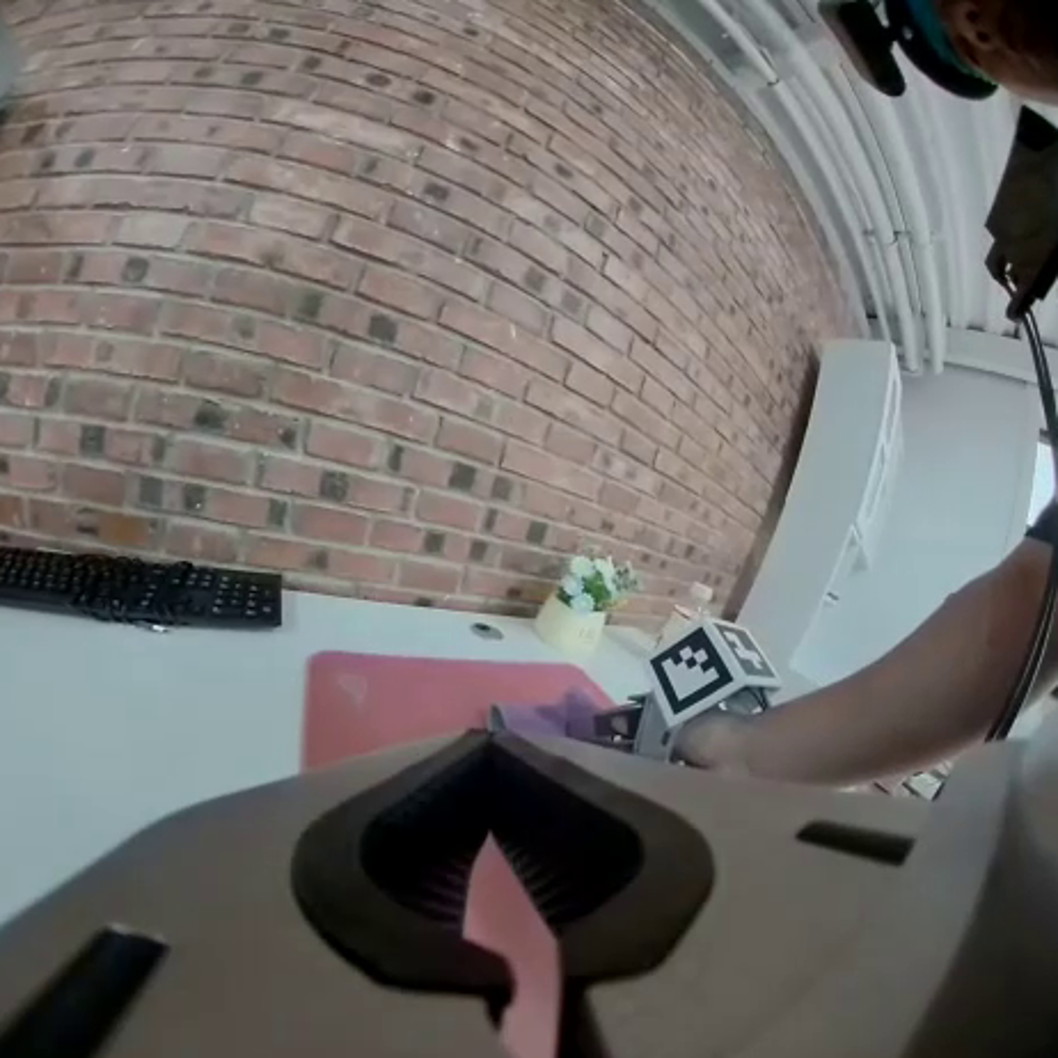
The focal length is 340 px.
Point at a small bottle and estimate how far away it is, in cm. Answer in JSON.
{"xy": [688, 610], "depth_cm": 60.9}
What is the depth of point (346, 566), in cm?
52.6
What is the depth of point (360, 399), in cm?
44.5
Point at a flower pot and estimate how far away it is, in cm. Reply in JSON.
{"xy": [571, 630], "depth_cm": 58.8}
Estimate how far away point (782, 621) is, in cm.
96.3
